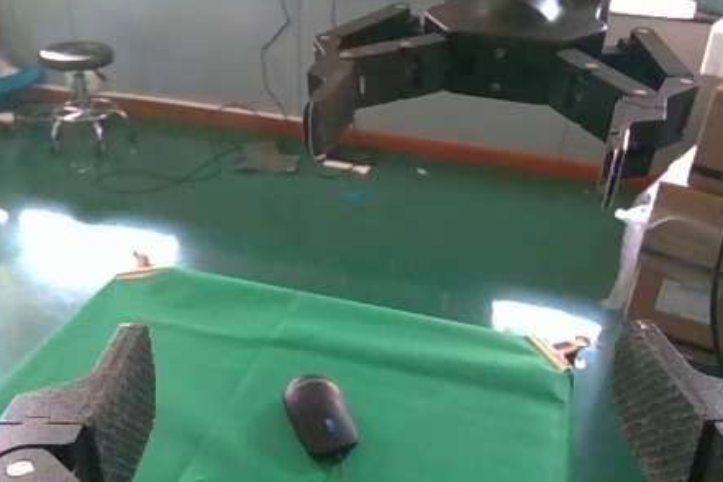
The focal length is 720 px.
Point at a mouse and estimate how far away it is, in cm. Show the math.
Pixel: (320, 415)
Edges: (303, 378), (340, 460)
Span in pixels = √((340 − 303)² + (460 − 378)²) = 90 px
Real span ≈ 9.2 cm
Depth = focal length × real span / span in pixels = 720 × 9.2 / 90 = 73.6 cm
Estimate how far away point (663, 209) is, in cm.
198.7
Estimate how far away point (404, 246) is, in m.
2.913
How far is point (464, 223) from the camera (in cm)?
309.1
